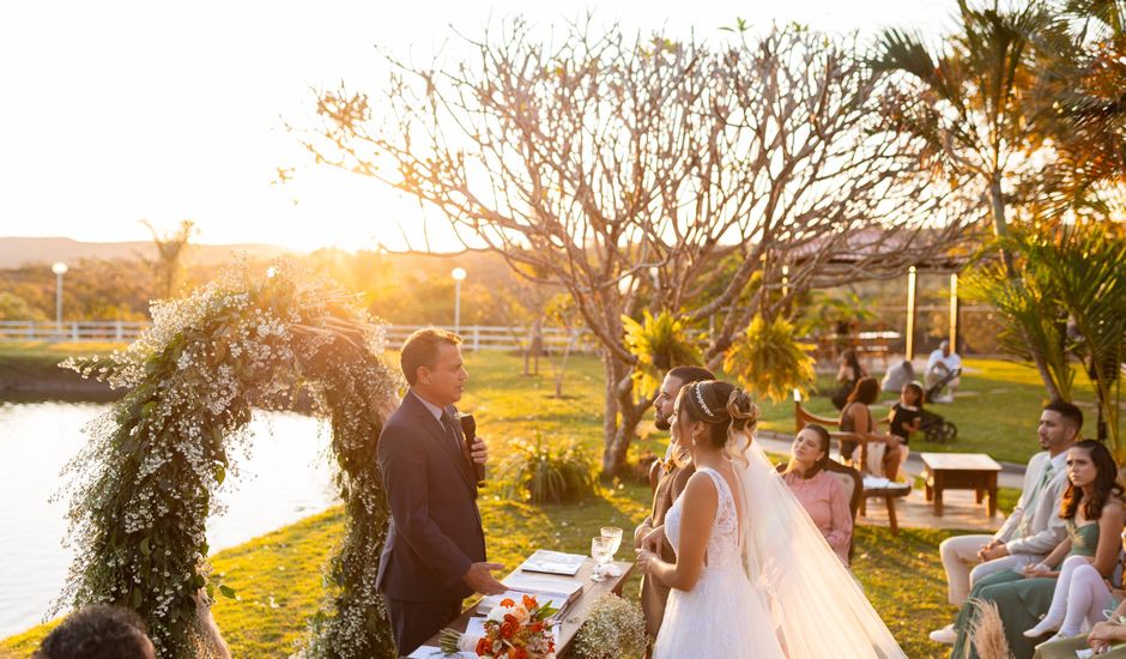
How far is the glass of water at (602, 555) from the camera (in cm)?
403.9
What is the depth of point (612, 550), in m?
4.047
